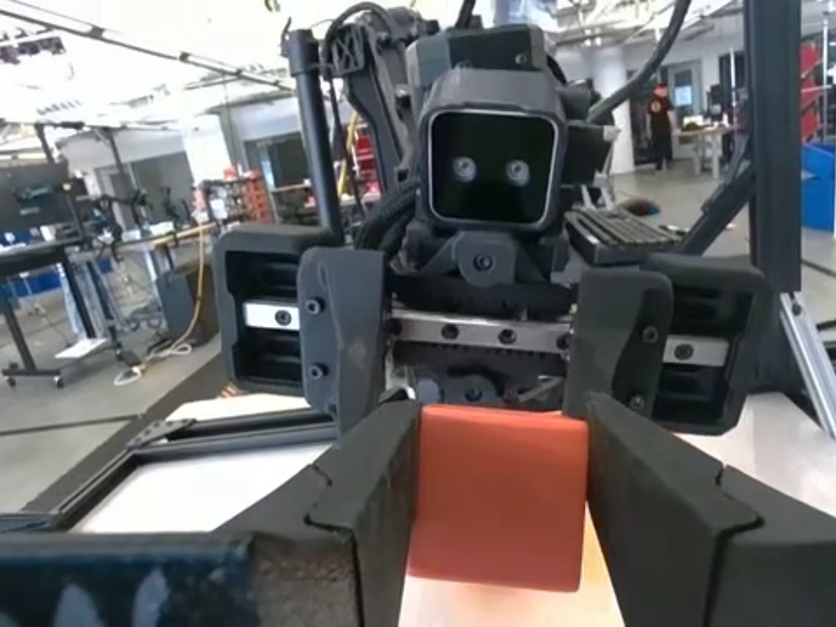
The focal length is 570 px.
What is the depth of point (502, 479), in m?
0.098
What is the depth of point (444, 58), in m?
0.233
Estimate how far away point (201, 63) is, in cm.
502.2
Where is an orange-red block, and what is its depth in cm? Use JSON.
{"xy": [504, 458], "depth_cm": 9.8}
